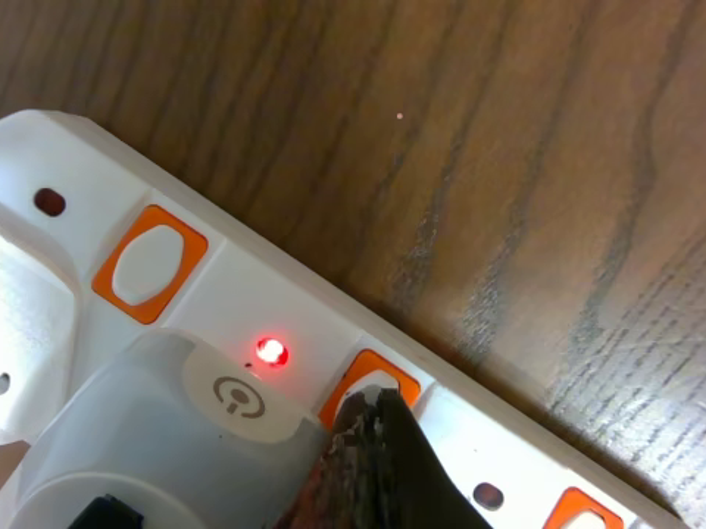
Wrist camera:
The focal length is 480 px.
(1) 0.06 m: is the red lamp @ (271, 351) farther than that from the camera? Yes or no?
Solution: yes
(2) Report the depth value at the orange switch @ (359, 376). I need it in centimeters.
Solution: 10.2 cm
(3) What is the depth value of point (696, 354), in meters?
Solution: 0.116 m
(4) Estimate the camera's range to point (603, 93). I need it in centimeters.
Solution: 11.0 cm
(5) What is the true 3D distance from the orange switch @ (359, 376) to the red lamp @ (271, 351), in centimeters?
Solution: 1.9 cm
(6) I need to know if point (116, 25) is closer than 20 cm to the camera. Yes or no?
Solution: yes
